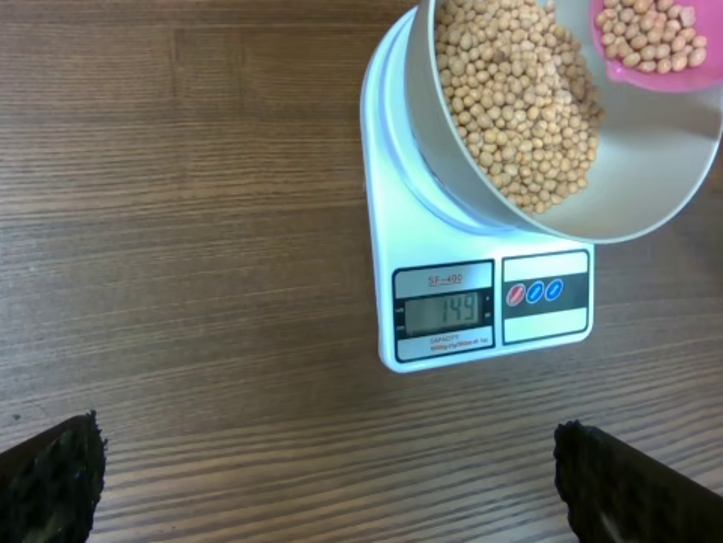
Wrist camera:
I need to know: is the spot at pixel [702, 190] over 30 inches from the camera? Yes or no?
no

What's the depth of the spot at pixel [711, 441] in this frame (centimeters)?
38.6 centimeters

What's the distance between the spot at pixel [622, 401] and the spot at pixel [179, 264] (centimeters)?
31.7 centimeters

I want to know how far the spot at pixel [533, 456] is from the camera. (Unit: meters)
0.331 meters

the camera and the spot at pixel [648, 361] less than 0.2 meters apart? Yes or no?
no

